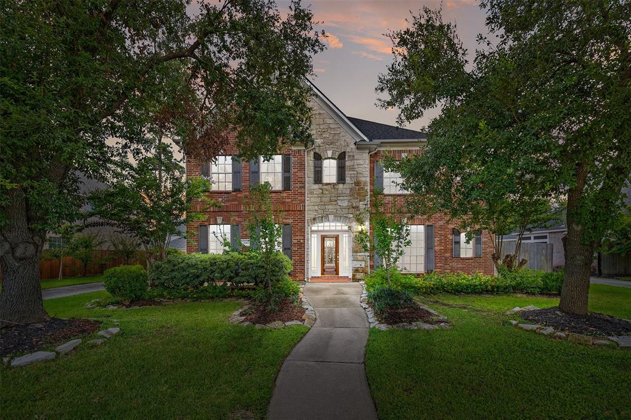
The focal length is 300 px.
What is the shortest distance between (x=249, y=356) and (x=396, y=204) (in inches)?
378

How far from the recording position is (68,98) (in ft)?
16.0

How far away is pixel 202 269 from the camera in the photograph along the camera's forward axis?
9.25 metres

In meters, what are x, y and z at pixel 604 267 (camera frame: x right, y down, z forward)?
(16.17, 3.23, 16.53)

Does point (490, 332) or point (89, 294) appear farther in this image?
point (89, 294)

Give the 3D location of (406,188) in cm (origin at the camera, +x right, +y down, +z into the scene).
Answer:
(242, -57, 788)

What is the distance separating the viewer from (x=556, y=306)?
22.1 feet

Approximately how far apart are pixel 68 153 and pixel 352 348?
5.64 m

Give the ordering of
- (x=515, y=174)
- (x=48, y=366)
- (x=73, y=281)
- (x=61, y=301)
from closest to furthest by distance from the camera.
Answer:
(x=48, y=366) < (x=515, y=174) < (x=61, y=301) < (x=73, y=281)

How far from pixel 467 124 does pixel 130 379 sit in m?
7.16

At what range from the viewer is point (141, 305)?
8.44 metres

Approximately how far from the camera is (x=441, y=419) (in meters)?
3.05

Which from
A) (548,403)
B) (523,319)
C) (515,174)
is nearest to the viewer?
(548,403)

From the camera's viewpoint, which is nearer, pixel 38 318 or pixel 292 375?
pixel 292 375

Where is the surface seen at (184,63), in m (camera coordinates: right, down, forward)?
(-3.35, -3.76, 7.54)

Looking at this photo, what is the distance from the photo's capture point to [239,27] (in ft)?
20.4

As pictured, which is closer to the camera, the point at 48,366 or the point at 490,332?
the point at 48,366

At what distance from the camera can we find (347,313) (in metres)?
7.45

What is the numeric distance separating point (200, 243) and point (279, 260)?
18.1 feet

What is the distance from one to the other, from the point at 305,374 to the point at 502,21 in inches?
314

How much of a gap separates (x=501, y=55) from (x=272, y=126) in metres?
4.61

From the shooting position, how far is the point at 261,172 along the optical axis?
12.8 metres

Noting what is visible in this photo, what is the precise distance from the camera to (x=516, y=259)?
432 inches
